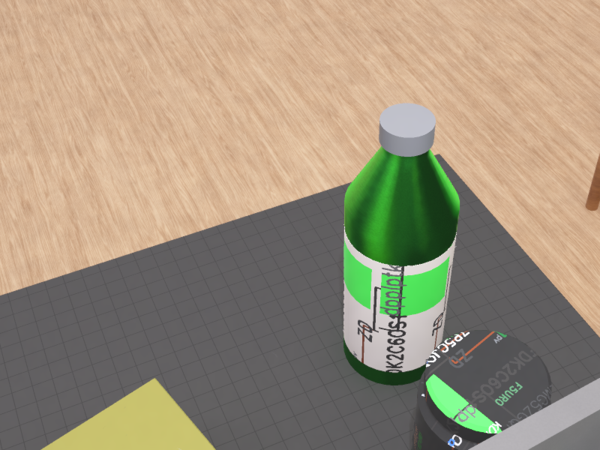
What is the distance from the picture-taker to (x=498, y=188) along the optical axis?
6.768 feet

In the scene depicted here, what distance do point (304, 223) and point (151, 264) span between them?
124mm

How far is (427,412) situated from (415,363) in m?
0.107

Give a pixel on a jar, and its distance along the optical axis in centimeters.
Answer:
(477, 390), 45.4 centimeters

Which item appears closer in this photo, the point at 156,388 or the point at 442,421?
the point at 442,421

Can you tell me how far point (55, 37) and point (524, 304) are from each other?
223.1 centimetres

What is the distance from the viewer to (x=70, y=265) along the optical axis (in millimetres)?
1928

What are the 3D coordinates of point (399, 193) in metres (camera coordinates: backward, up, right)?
(-0.481, 0.017, 0.054)

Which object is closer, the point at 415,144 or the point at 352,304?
the point at 415,144

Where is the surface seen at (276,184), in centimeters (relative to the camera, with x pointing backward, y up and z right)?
(-209.8, 9.8, -5.6)

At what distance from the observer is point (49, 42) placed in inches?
101.11

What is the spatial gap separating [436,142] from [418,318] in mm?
1692

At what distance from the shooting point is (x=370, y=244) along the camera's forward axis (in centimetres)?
49.9

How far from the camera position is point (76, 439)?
1.611ft

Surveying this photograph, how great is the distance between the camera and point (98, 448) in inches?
19.16

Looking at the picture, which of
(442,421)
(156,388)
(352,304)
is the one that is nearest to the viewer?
(442,421)

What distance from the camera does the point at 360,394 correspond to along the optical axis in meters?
0.581

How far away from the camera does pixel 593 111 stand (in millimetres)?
2259
